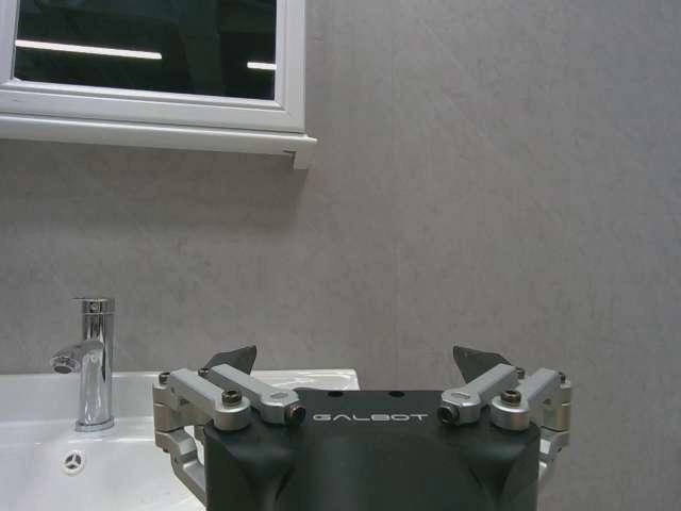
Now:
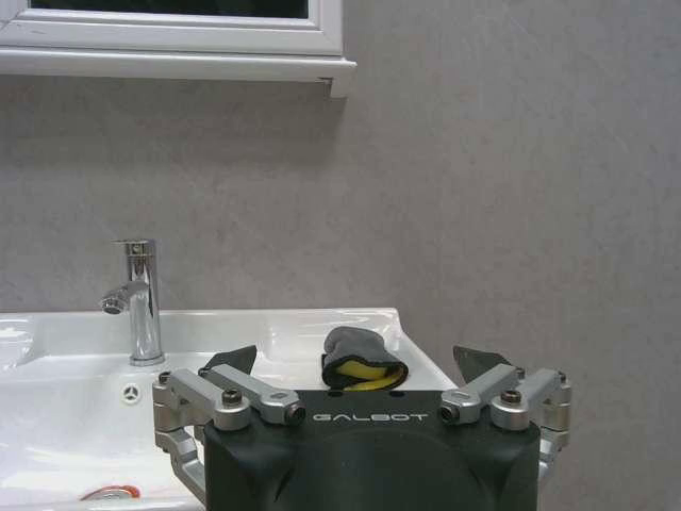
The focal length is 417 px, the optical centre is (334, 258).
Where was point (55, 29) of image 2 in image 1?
[35, 99]
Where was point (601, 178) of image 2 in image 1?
[540, 247]
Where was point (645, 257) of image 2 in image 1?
[585, 319]
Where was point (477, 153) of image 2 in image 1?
[428, 223]
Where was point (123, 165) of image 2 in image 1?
[88, 226]
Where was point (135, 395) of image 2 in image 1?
[78, 463]
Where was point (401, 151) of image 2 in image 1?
[359, 219]
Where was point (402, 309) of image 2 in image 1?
[360, 370]
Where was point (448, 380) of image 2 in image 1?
hidden
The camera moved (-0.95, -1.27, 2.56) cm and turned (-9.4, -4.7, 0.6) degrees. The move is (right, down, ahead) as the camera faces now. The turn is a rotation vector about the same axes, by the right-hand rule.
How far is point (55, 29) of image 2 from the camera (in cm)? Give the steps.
In image 1: (35, 99)
Lens distortion: small
Corrected for the turn = (35, 99) rotated by (9.4, 4.7, -0.6) degrees = (62, 30)
Disparity in x = 62 − 55 = 7 px, too small to triangulate
Estimated depth ≈ 55.1 cm
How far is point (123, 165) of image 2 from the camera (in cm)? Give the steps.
In image 1: (88, 226)
Lens distortion: small
Corrected for the turn = (88, 226) rotated by (9.4, 4.7, -0.6) degrees = (126, 161)
Disparity in y = 161 − 165 = -4 px, too small to triangulate
Estimated depth ≈ 67.4 cm
